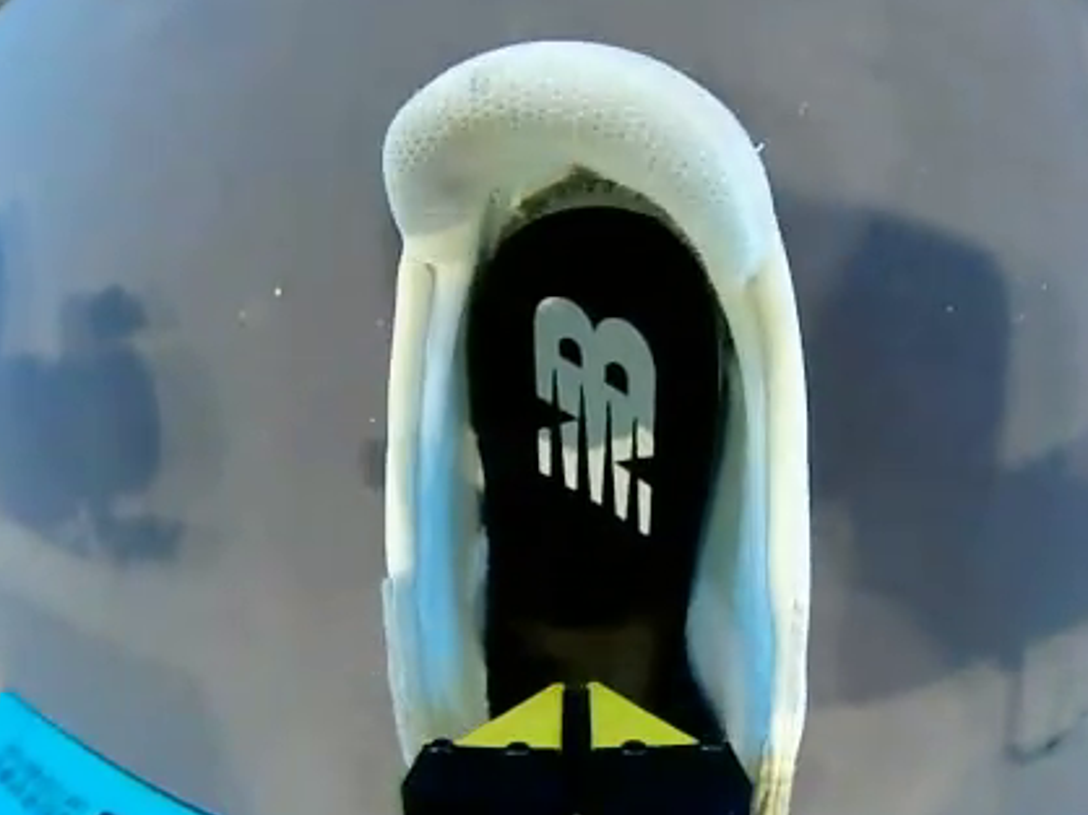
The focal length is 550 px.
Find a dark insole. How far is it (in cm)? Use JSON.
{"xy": [597, 345], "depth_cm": 12.3}
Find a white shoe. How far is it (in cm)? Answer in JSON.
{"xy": [597, 404], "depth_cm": 12.9}
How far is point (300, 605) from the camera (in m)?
0.203
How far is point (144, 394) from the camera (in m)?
0.184
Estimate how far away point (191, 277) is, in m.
0.169
